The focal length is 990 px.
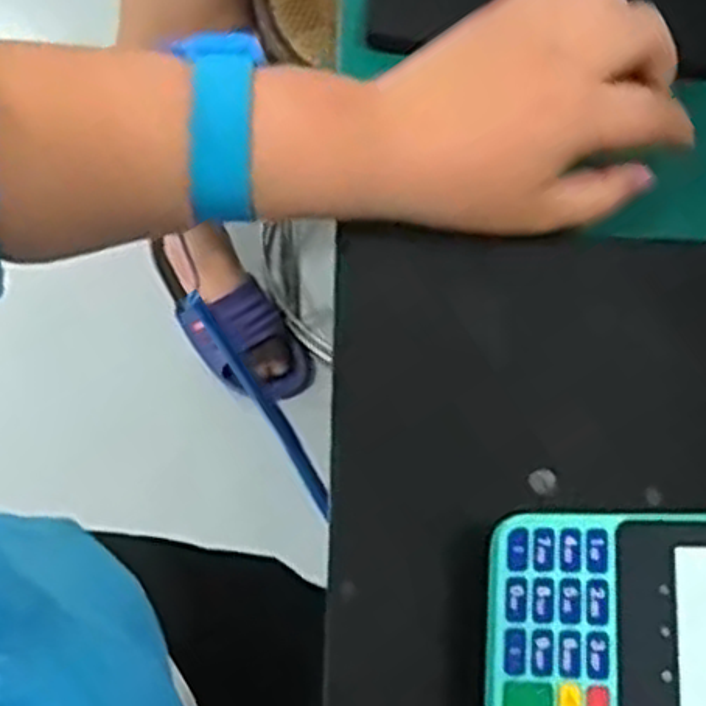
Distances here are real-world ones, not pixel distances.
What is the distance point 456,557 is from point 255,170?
153mm

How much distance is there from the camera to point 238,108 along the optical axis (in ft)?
1.168

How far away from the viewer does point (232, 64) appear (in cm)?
35.7

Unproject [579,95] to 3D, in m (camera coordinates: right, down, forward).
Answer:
(0.081, -0.092, 0.350)

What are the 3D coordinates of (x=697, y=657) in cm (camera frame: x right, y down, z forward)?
(10.4, 9.2, 29.6)

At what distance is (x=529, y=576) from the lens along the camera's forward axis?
316mm

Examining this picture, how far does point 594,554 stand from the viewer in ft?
1.029

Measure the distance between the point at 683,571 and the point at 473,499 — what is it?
0.077 meters

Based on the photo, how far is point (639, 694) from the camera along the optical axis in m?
0.296

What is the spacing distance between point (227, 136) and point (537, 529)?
0.174m

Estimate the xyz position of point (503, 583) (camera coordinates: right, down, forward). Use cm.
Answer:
(4.9, 7.4, 31.8)

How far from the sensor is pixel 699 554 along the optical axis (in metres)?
0.308

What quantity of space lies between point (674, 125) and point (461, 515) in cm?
16.8

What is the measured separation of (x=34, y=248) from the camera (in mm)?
371

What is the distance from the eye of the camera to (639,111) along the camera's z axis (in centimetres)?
36.2

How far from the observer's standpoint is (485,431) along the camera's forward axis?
1.178 feet
